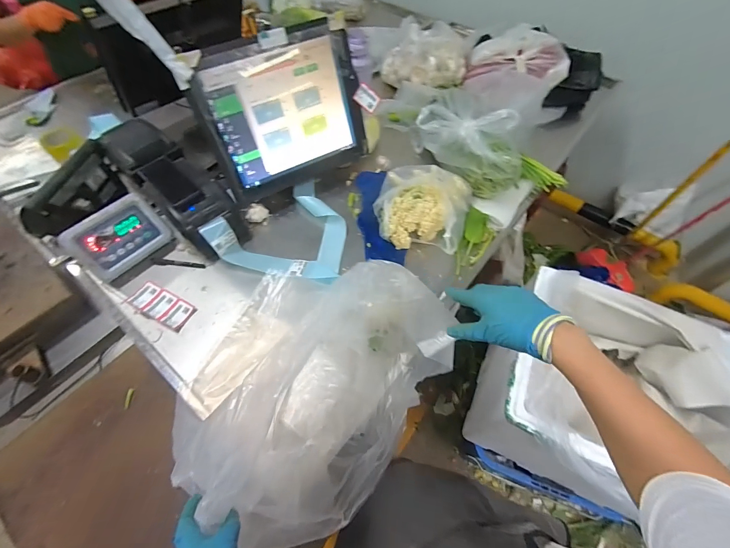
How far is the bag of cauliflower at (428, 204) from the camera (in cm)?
87.5
